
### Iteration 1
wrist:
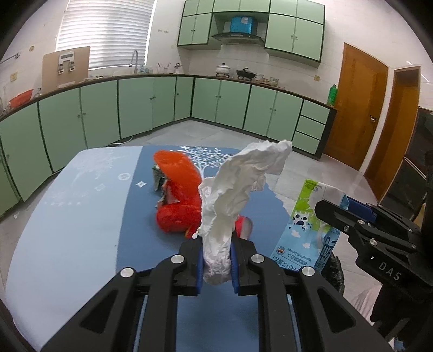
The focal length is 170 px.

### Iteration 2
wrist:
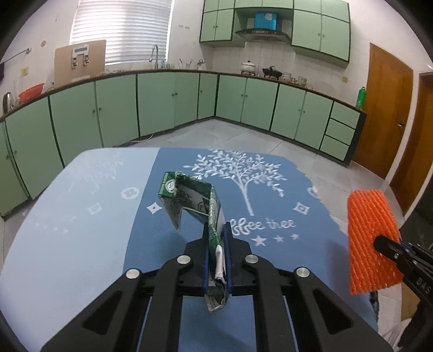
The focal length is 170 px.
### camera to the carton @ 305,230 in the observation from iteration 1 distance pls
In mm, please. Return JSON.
{"result_mm": 138}

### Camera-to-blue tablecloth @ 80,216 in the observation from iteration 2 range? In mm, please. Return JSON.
{"result_mm": 192}

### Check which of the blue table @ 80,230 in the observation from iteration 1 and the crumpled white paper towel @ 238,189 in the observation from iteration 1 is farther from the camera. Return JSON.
{"result": "blue table"}

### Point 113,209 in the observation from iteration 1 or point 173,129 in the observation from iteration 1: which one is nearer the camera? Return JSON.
{"result": "point 113,209 in the observation from iteration 1"}

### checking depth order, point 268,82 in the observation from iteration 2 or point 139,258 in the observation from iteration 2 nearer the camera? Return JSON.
{"result": "point 139,258 in the observation from iteration 2"}

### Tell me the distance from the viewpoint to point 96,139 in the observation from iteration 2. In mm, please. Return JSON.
{"result_mm": 1164}

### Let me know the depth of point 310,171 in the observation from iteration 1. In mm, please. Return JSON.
{"result_mm": 1658}

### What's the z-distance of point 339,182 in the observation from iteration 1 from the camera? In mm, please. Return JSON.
{"result_mm": 1554}

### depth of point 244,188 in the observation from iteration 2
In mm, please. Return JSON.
{"result_mm": 290}

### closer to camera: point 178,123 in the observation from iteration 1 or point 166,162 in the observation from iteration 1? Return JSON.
{"result": "point 166,162 in the observation from iteration 1"}

